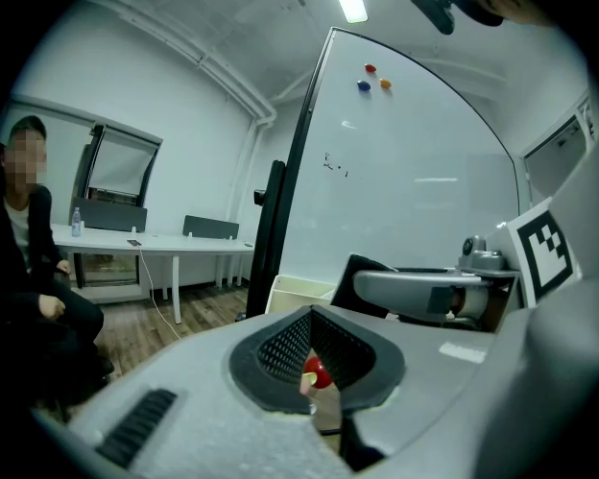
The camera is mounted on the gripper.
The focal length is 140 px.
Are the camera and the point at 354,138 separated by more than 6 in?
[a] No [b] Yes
[b]
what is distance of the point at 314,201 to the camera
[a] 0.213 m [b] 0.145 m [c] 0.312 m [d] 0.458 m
[a]
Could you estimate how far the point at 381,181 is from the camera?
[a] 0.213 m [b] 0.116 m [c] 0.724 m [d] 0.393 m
[a]
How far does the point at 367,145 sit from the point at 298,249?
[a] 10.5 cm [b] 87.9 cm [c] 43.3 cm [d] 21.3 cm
[d]
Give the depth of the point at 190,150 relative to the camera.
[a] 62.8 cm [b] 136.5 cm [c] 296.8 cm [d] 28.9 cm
[b]
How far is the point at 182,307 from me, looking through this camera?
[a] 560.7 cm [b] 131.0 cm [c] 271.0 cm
[b]
